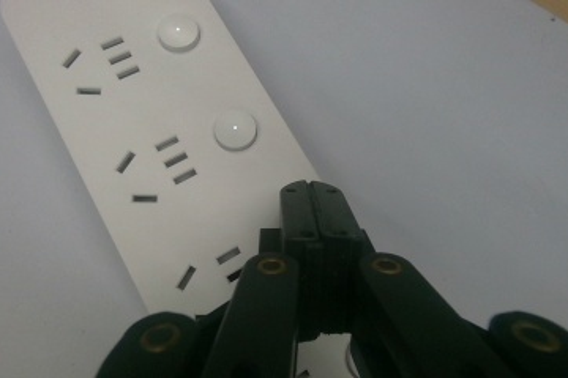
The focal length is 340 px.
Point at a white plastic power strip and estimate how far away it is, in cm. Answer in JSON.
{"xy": [186, 153], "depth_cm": 11.3}
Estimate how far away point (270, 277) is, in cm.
6.7
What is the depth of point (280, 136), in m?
0.12
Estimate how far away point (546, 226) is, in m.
0.16
